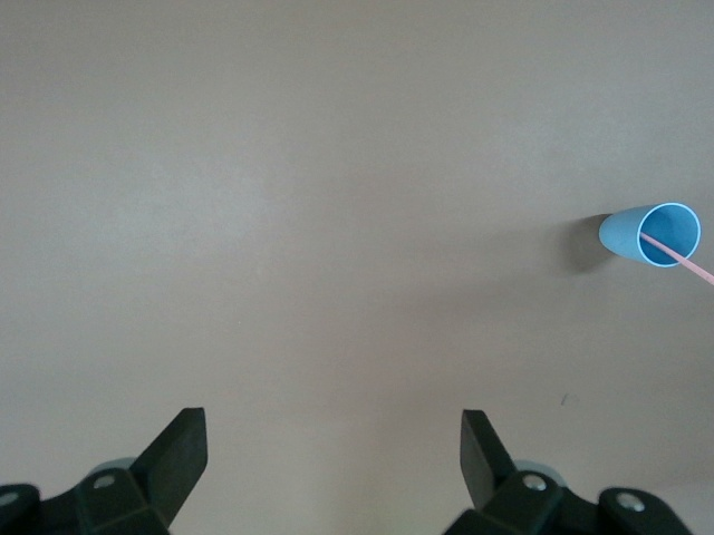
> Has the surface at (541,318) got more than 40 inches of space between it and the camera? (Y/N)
N
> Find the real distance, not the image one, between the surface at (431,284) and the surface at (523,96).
That's roughly 11.3 inches.
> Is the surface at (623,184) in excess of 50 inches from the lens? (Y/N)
N
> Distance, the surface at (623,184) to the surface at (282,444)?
Looks like 24.3 inches.
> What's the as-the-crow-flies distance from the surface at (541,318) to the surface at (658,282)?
It's about 7.1 inches.
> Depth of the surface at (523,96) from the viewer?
About 23.1 inches.
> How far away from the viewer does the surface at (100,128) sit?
Depth: 22.8 inches.
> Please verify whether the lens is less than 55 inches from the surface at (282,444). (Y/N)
Y
